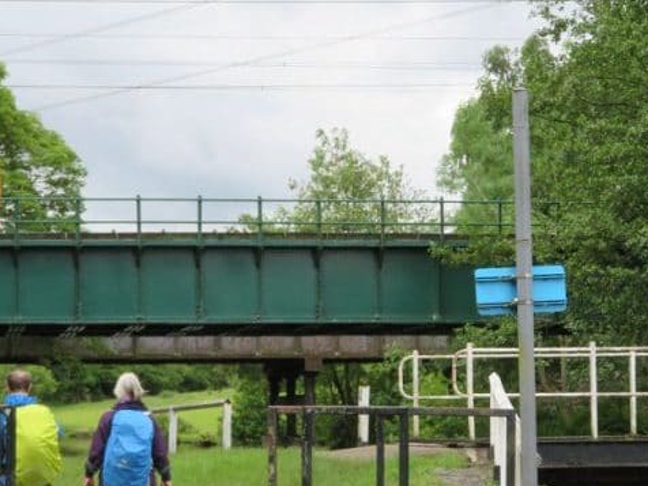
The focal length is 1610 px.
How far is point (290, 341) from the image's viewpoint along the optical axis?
146ft

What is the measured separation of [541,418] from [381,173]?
27.8 m

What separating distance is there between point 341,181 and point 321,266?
3084 cm

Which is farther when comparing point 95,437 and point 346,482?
point 346,482

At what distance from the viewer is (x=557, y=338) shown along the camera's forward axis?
45760mm

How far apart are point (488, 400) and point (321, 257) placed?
11.5m

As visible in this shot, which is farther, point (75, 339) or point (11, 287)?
point (75, 339)

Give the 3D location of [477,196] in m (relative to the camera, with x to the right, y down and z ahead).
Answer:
(5.82, -1.75, 61.38)

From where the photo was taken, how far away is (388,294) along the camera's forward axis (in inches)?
1408

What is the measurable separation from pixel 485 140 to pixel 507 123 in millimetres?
23860

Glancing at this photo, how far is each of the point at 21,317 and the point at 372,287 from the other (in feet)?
25.2

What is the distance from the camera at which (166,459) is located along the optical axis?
12.0 metres

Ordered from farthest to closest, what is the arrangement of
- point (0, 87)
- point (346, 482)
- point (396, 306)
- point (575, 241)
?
point (0, 87), point (396, 306), point (575, 241), point (346, 482)

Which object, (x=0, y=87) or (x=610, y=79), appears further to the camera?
(x=0, y=87)

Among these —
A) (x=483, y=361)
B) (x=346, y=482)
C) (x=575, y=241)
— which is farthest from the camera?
(x=483, y=361)

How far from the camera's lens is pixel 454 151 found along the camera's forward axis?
70700mm

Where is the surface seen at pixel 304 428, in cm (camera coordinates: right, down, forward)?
(-13, 123, 1066)

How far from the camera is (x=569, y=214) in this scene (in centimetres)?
3090

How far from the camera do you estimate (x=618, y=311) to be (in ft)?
98.7

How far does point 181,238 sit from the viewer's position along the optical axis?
34.8m

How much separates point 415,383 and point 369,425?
1422cm

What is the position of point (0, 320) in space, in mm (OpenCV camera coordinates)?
(-6917, 1659, 34281)

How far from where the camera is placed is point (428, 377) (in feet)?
125
